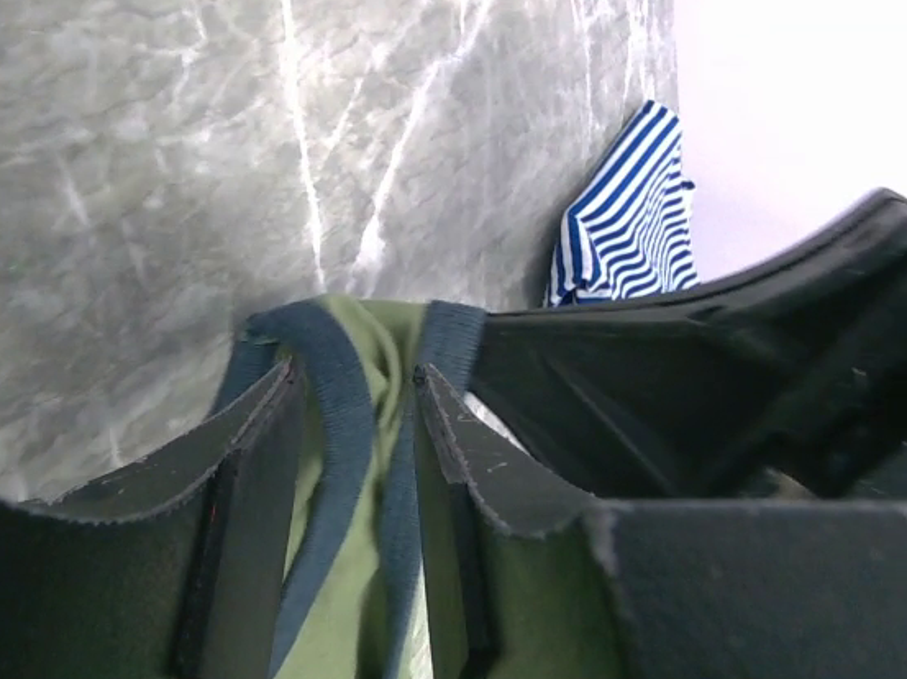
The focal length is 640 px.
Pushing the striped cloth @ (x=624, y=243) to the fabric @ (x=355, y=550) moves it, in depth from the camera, closer
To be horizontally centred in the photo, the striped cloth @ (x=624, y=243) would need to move left.
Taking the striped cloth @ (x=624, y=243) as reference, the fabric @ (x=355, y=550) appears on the left side in the photo.
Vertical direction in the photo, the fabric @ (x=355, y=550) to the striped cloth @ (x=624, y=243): up.
